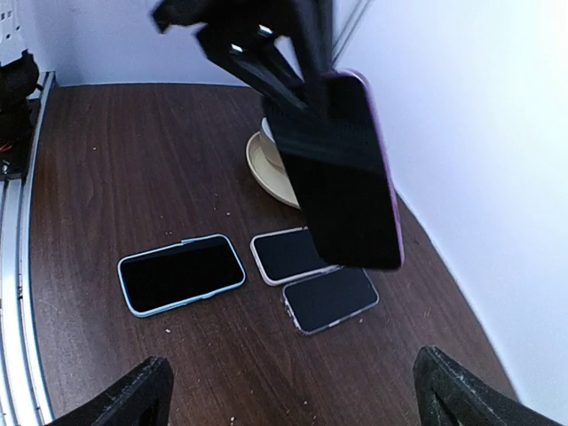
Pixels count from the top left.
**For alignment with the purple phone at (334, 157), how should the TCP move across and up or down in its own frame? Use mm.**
26 mm right, 45 mm up

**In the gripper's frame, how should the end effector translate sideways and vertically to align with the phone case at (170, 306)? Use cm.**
13.5 cm left, 13.7 cm down

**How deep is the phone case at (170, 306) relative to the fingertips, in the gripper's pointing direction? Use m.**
0.178 m

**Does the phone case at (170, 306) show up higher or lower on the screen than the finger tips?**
higher

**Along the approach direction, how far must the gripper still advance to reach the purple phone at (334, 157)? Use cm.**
11.4 cm

